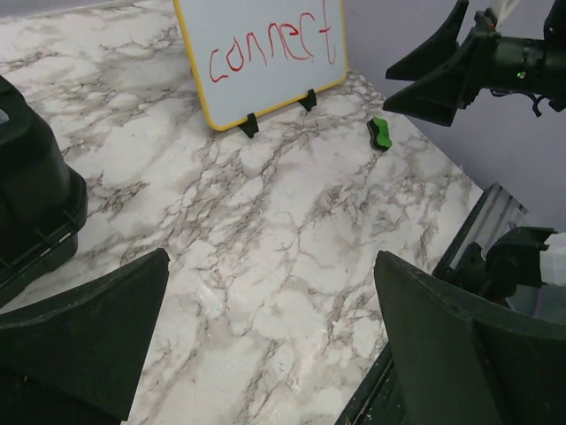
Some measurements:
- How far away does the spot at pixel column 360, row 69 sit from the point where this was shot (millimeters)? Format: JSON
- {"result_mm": 810}
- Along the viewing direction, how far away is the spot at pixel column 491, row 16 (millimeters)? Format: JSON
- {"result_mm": 364}
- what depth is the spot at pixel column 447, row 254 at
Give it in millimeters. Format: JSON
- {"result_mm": 607}
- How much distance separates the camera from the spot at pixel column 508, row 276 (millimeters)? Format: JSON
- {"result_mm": 466}
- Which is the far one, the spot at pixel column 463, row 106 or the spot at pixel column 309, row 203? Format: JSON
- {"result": "spot at pixel column 309, row 203"}
